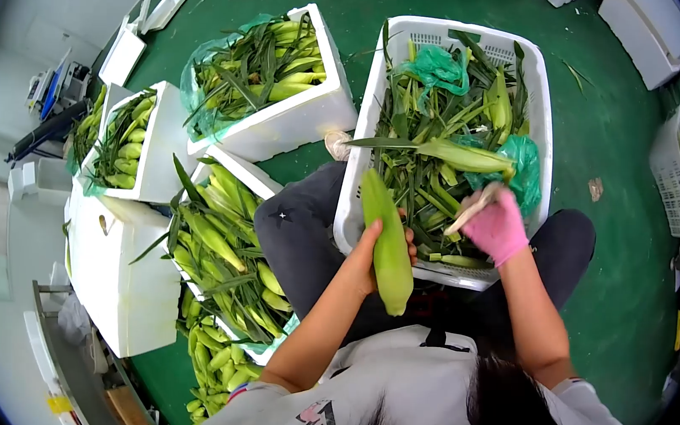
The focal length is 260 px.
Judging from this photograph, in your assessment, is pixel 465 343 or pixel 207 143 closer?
pixel 465 343

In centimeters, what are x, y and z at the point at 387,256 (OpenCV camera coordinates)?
(6.9, 6.5, 37.3)

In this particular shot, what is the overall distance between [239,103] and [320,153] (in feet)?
1.288

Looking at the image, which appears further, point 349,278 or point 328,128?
point 328,128

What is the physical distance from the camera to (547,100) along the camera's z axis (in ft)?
1.464

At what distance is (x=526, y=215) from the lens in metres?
0.481

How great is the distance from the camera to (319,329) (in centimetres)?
36.9

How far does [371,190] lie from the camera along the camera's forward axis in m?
0.384

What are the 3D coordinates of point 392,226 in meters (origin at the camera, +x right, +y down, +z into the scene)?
(0.077, 0.020, 0.371)

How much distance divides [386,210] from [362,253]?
0.071 meters

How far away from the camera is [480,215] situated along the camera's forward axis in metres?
0.442

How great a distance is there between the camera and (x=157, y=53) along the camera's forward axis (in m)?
1.508

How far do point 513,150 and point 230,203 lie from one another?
798 millimetres

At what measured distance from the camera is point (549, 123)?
451 millimetres

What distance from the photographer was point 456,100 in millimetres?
618

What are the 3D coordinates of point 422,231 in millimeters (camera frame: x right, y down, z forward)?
(212, 50, 643)

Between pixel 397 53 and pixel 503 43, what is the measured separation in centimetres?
33.9

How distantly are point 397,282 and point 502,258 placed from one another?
179 millimetres

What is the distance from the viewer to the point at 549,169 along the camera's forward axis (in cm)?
44.7

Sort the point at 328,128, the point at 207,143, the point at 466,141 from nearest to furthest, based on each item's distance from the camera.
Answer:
the point at 466,141
the point at 207,143
the point at 328,128

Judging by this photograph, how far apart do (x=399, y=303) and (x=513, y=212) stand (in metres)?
0.238

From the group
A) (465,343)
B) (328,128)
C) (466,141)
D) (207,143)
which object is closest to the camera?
(465,343)
